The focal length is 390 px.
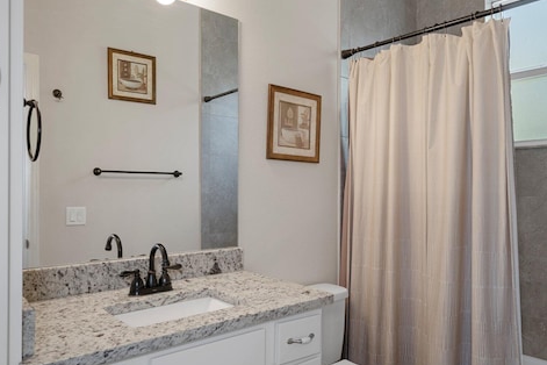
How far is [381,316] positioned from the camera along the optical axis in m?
2.04

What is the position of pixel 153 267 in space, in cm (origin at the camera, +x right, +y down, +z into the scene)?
(-46, 33, 148)

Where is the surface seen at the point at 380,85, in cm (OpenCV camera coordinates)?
(58, -52, 212)

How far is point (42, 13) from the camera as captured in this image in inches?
53.9

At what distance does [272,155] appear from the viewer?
199 cm

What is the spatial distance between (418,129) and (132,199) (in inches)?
54.1

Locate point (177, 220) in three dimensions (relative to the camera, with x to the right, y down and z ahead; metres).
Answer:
(-0.41, 0.16, 1.66)

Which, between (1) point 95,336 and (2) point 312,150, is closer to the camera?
(1) point 95,336

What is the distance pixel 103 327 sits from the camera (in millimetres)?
1058

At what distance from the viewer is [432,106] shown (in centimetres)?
187

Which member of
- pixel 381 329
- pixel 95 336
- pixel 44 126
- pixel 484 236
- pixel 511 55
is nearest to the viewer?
pixel 95 336

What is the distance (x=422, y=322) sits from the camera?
187cm

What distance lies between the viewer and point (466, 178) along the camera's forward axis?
5.77 ft

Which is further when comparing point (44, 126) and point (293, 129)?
point (293, 129)

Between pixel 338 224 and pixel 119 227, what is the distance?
51.7 inches

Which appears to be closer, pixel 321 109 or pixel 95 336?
pixel 95 336

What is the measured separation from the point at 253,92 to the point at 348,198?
32.4 inches

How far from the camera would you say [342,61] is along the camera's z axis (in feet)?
7.77

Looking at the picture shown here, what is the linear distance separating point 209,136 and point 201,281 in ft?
2.08

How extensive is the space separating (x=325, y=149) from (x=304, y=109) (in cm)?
29

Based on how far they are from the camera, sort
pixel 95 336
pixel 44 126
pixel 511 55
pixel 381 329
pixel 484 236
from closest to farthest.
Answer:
pixel 95 336 < pixel 44 126 < pixel 484 236 < pixel 381 329 < pixel 511 55

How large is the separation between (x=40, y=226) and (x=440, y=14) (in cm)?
275

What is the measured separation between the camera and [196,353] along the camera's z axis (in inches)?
42.5
